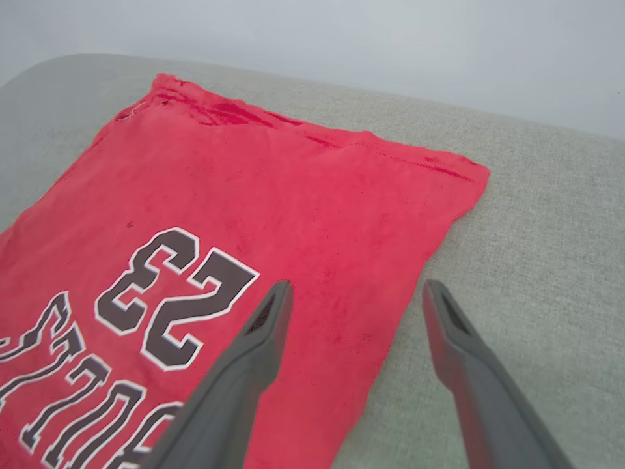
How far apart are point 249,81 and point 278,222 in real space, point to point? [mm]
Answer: 219 millimetres
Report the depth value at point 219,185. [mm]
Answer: 277 millimetres
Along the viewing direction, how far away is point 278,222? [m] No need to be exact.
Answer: 0.25 metres
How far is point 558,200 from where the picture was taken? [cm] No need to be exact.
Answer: 22 centimetres
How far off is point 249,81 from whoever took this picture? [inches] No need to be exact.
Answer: 15 inches
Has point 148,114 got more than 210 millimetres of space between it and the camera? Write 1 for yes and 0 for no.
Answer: 1
